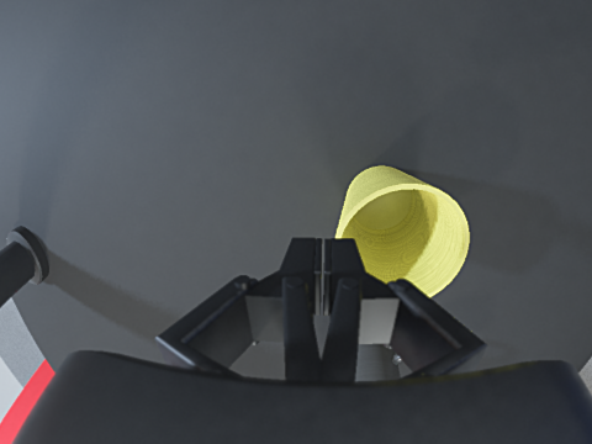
Out of the point at (361, 26) and the point at (392, 228), the one further from the camera is the point at (392, 228).
Looking through the camera, the cup located at (405, 228) is about 238 mm away.
The point at (191, 1) lies at a distance from the cup located at (405, 228) of about 263 mm.
Judging by eye, the point at (191, 1) is 190 mm from the camera.
